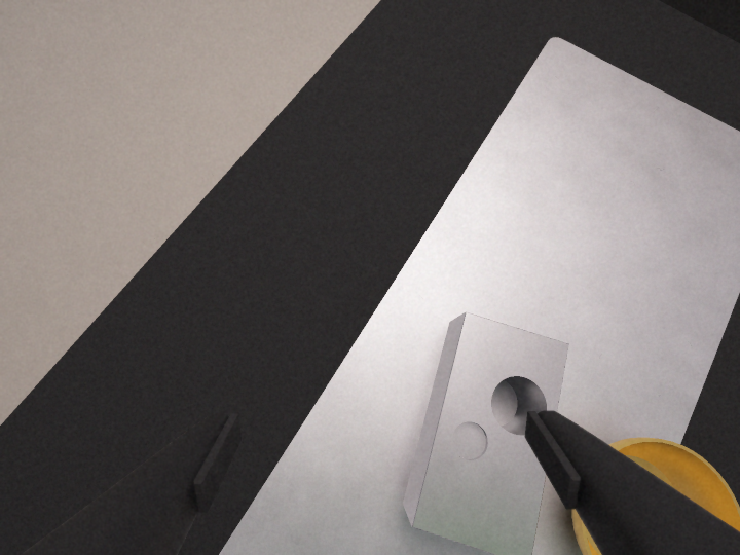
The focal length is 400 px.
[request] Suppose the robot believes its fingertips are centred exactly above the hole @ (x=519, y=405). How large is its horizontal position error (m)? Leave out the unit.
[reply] 0.10
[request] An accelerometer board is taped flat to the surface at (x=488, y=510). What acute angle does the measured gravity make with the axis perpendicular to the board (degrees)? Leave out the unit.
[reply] 0
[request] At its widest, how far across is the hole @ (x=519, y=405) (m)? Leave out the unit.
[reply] 0.04
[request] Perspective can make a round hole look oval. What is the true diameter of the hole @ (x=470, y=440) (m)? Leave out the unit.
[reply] 0.02
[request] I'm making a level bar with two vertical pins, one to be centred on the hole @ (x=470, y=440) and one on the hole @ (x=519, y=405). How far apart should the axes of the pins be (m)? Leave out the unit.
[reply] 0.04
